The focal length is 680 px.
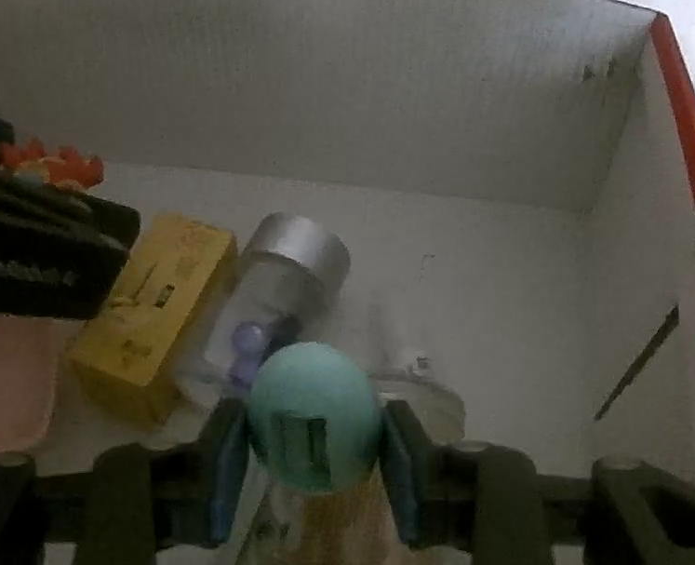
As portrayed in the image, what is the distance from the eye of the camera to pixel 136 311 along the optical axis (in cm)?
23.0

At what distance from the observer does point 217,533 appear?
0.100m

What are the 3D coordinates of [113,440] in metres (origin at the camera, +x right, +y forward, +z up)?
(-0.083, 0.234, -0.057)

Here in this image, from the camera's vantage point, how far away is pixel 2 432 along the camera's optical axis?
0.225m

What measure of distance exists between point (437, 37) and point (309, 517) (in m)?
0.169

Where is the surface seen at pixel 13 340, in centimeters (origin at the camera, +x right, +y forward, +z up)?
(-12.6, 24.1, -2.3)

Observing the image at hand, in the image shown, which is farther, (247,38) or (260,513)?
(247,38)

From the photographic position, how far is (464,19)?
0.759 ft

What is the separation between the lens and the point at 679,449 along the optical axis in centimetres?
16.1

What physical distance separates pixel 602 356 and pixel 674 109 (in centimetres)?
9.6

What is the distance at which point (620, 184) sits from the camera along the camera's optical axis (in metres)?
0.250

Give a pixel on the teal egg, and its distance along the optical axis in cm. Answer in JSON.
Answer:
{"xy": [314, 427], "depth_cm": 13.0}

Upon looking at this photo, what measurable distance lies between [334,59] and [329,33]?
0.039 feet

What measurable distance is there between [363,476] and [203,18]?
0.186 meters

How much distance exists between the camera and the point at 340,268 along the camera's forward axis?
248 mm

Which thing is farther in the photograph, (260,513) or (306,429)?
(260,513)

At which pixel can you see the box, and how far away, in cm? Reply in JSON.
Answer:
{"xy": [293, 58], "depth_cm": 25.5}

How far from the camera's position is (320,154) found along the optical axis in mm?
293

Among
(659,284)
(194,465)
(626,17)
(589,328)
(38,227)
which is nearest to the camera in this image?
(194,465)
